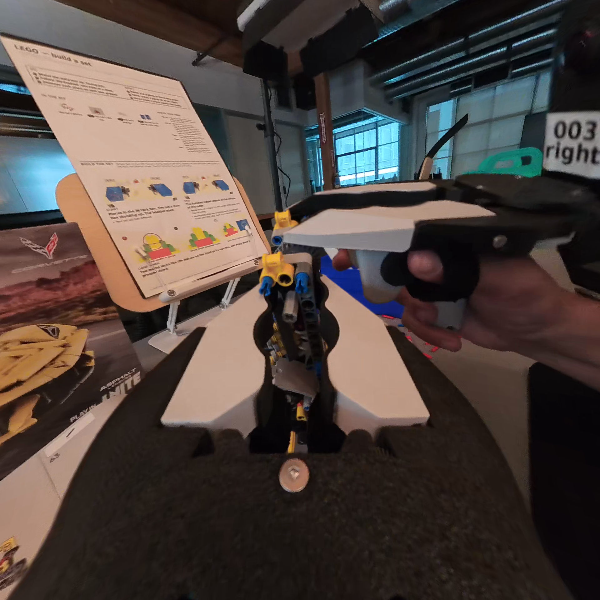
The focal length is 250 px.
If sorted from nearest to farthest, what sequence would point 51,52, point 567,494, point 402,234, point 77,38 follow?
point 402,234 → point 567,494 → point 51,52 → point 77,38

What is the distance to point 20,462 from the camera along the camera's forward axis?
0.972 ft

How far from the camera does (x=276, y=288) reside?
0.121m

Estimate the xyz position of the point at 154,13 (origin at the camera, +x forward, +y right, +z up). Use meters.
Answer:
(3.154, -1.819, 3.584)

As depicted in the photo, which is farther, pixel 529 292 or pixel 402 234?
pixel 529 292

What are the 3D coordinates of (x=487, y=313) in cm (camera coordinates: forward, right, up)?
(16.9, 12.6, -0.9)

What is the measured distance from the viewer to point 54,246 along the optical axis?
309 millimetres

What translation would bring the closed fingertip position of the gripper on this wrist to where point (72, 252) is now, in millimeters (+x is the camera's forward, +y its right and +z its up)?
(170, -292, 46)

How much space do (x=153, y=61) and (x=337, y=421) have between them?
4889 millimetres

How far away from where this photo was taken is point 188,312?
95.77 inches

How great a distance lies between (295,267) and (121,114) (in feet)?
1.877

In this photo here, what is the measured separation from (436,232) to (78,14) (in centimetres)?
469.8

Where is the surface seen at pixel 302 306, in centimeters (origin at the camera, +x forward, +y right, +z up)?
(12.1, 0.1, -0.3)

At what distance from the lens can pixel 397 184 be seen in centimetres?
17.1

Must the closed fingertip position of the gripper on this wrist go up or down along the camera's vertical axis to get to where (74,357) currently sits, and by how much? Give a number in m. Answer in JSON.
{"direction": "down", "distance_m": 0.089}

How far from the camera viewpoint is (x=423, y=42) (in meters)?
4.207

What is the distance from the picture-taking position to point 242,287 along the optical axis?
3.033m

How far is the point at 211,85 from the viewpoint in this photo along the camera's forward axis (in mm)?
3912

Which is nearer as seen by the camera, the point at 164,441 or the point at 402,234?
the point at 164,441

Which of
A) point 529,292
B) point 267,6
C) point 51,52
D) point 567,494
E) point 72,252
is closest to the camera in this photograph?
point 529,292

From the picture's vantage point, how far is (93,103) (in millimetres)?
432

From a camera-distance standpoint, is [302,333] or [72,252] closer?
[302,333]

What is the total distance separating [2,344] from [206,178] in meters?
0.422

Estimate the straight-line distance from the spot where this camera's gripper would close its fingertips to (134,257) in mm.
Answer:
378

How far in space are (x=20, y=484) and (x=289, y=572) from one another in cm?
41.1

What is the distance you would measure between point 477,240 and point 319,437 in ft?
0.625

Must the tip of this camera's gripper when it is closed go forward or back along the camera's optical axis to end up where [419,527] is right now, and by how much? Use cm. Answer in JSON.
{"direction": "back", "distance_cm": 11.0}
